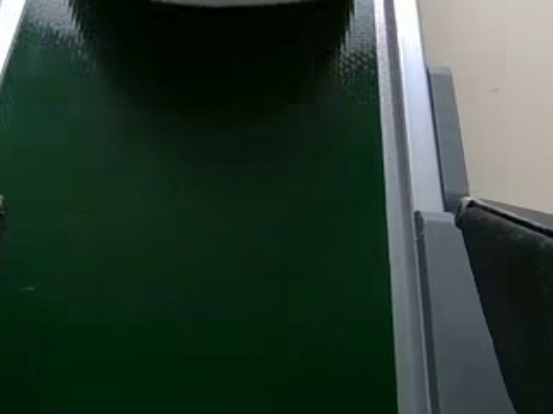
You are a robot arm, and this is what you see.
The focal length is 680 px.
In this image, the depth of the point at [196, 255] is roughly 5in.
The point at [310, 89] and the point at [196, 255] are 2in apart.
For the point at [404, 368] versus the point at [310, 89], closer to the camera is the point at [404, 368].
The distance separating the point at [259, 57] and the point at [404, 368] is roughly 3in.
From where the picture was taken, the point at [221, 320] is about 5in away.
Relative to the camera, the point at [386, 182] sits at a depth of 5in.
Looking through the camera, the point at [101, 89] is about 6in away.
